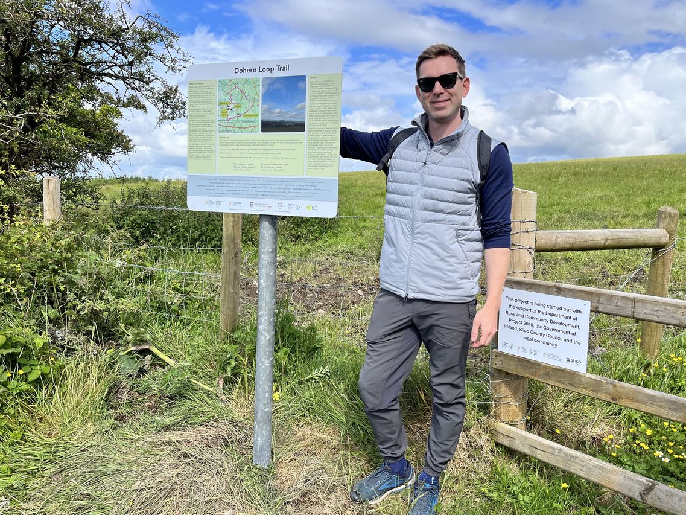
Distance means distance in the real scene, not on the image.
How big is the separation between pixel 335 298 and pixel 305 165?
3.66 m

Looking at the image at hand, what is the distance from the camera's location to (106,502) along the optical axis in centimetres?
287

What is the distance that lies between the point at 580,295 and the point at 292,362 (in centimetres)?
215

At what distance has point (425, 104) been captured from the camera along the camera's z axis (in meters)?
2.71

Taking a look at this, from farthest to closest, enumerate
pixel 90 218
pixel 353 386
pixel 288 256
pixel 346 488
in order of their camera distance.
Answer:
pixel 288 256 > pixel 90 218 > pixel 353 386 > pixel 346 488

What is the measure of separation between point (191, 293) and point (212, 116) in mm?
2503

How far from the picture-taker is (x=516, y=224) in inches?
126

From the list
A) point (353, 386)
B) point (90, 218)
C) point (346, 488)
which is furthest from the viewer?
point (90, 218)

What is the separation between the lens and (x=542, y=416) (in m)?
3.64

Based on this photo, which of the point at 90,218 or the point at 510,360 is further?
the point at 90,218

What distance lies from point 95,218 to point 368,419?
459 centimetres

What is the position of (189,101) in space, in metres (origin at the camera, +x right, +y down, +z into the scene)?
(-0.96, -0.98, 3.09)

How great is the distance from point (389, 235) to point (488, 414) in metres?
1.51

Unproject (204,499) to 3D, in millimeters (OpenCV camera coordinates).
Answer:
(-813, 1418, 2885)

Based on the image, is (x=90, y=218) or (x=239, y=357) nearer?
(x=239, y=357)

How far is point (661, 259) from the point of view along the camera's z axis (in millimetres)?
4482

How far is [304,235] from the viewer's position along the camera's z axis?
10.9 m

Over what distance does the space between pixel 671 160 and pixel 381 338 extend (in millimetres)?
46003

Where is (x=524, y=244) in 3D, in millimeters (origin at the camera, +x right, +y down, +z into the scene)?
(1176, -87, 3196)

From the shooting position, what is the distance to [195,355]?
4035 mm

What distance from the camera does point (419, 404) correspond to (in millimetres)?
3491

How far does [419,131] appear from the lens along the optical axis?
284cm

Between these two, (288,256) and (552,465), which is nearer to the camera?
(552,465)
